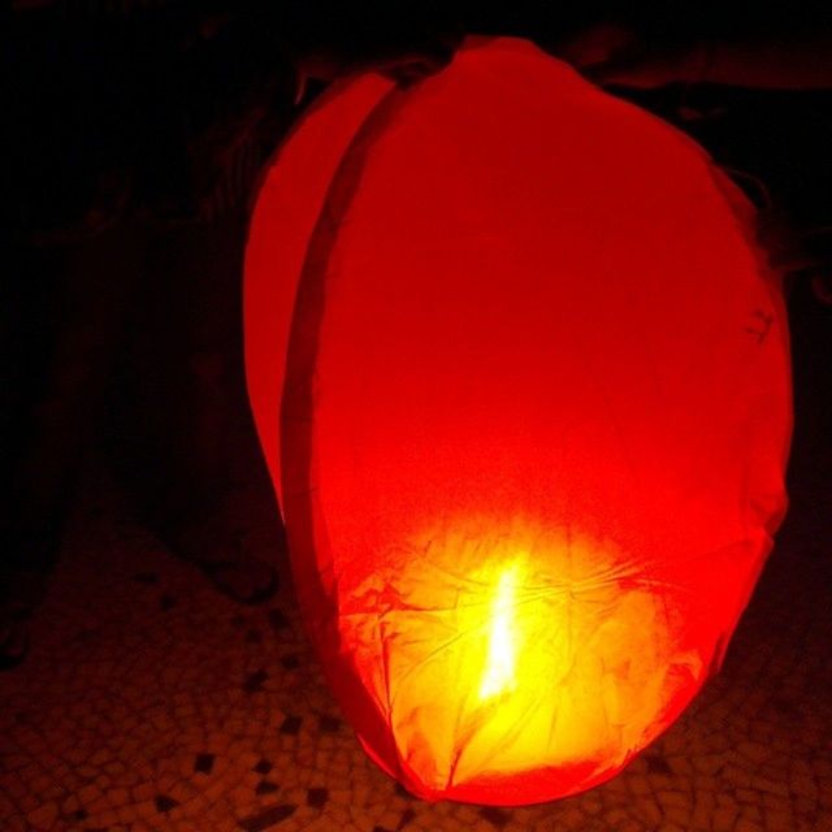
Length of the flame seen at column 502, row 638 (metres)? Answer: 0.137 metres.
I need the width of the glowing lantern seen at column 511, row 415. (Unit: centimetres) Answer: Maybe 54.7 centimetres.
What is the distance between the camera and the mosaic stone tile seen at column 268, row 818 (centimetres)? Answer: Its depth is about 156.2 centimetres.
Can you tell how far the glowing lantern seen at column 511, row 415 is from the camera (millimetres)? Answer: 1386 millimetres, roughly.
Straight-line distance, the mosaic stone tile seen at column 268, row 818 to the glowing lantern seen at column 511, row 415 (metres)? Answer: About 0.572 metres, straight-line.
